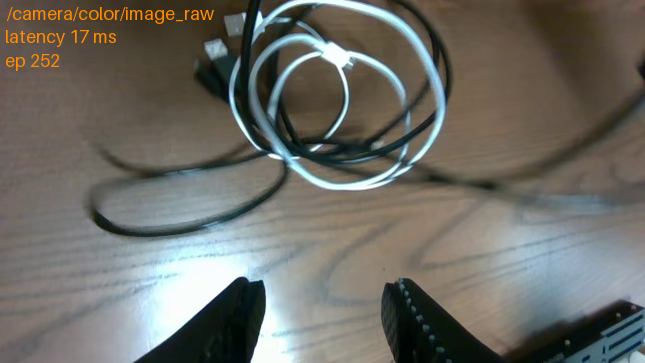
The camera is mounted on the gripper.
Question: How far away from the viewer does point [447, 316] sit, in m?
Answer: The camera is 0.071m from point [447, 316].

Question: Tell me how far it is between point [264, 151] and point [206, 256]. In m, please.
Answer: They're about 0.085m apart.

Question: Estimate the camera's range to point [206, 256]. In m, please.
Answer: Its depth is about 0.234m.

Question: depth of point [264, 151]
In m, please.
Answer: Its depth is about 0.241m.

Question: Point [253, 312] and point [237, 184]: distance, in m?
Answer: It comes to 0.151m.

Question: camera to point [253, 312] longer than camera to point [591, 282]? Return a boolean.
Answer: false

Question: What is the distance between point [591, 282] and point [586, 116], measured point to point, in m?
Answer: Close to 0.220m.

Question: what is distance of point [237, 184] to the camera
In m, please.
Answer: Close to 0.236m.

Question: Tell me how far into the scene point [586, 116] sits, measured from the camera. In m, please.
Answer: Roughly 0.385m from the viewpoint.

